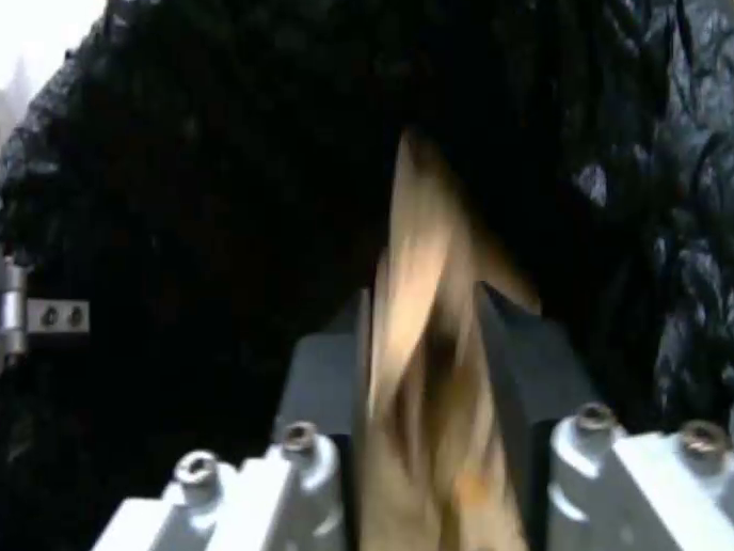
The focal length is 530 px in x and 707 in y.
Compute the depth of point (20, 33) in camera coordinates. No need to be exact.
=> 40 centimeters.
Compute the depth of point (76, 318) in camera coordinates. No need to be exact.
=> 23 centimeters.
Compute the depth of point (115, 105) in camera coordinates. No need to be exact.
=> 24 centimeters.
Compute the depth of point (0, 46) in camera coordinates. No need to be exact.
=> 40 centimeters.
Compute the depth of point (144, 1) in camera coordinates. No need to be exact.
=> 22 centimeters.
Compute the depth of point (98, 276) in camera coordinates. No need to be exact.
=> 24 centimeters.
